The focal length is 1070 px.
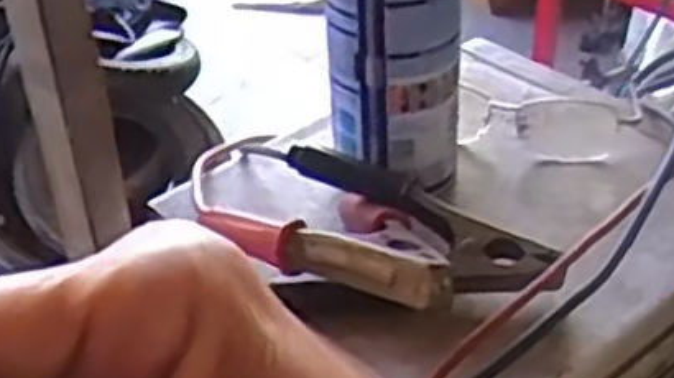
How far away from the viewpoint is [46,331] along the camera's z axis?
158 mm

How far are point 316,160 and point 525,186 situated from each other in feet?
0.38

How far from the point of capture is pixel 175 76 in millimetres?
2086

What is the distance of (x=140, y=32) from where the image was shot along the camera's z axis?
220.1 cm

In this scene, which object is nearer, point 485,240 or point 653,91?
point 485,240

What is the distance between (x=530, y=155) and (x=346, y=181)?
0.12m

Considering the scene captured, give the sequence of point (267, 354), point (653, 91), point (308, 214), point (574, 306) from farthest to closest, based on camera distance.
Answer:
point (653, 91)
point (308, 214)
point (574, 306)
point (267, 354)

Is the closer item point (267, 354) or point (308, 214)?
point (267, 354)

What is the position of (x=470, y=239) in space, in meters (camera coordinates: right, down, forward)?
(0.059, 0.022, 0.472)

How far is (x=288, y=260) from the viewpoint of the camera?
45.2 centimetres

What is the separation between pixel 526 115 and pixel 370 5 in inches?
5.18

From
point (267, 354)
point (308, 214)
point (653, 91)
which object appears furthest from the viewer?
point (653, 91)

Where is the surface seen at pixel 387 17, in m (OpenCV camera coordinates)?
(0.022, -0.075, 0.476)

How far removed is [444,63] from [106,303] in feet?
1.17

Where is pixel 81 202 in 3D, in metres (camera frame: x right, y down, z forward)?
(-0.125, 0.007, 0.528)

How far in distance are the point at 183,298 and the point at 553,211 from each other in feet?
1.28

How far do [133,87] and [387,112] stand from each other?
159.3cm

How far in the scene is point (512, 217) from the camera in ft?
1.73

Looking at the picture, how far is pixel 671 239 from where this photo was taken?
502 millimetres

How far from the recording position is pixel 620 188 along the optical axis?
1.783 feet

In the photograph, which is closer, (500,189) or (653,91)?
(500,189)

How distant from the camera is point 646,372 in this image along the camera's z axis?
496 millimetres

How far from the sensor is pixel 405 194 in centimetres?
49.1
